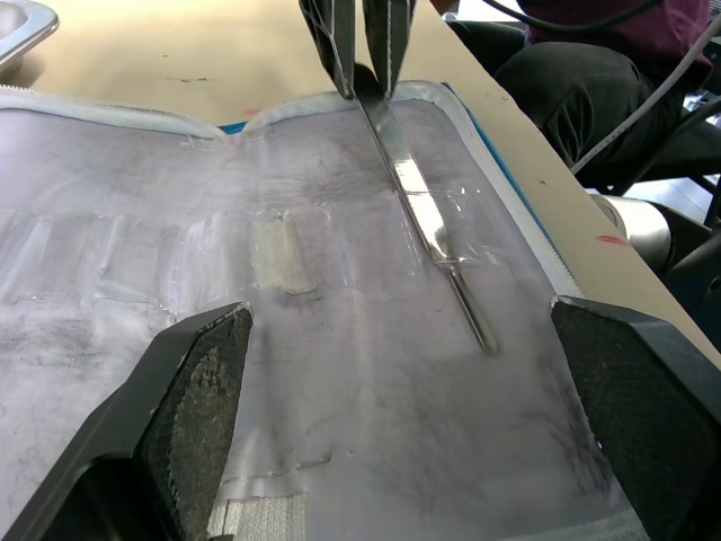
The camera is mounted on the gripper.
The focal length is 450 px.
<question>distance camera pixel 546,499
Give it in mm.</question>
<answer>81</answer>
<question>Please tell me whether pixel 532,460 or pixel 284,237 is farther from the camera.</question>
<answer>pixel 284,237</answer>
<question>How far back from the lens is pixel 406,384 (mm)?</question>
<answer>96</answer>
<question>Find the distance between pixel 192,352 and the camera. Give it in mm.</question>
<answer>69</answer>
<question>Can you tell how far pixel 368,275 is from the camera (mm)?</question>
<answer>119</answer>
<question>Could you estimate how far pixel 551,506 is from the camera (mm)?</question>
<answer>80</answer>
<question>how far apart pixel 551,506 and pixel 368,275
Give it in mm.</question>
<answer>66</answer>
